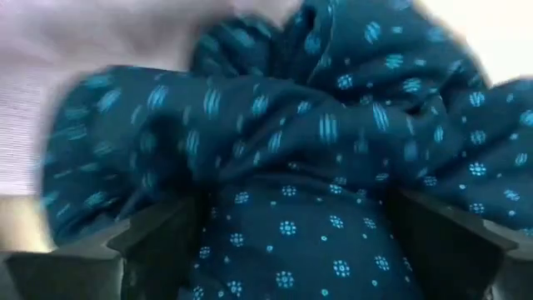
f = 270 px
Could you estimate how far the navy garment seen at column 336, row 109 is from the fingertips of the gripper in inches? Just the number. 1.6
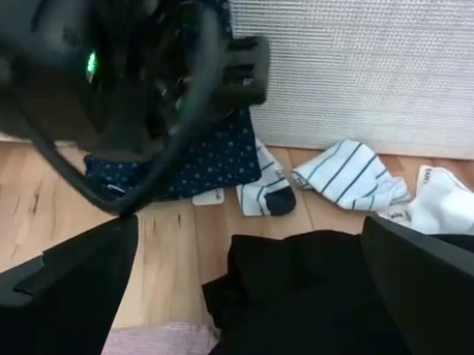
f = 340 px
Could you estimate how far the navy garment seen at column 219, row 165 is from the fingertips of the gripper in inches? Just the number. 9.5
